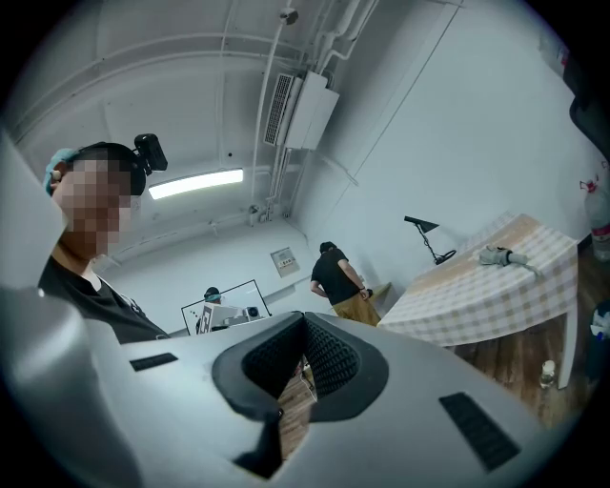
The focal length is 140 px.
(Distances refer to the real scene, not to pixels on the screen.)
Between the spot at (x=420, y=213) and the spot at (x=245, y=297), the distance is 245 cm.
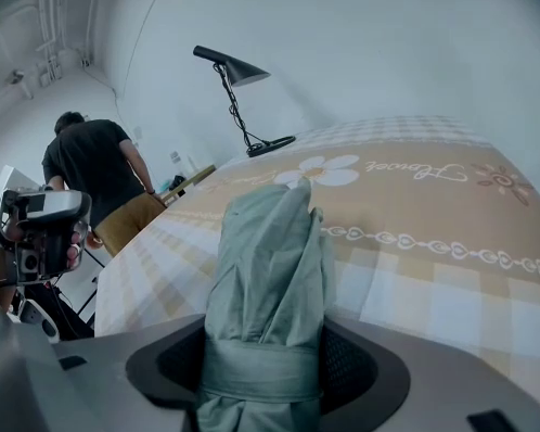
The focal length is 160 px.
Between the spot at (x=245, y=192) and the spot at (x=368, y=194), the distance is 26 cm.
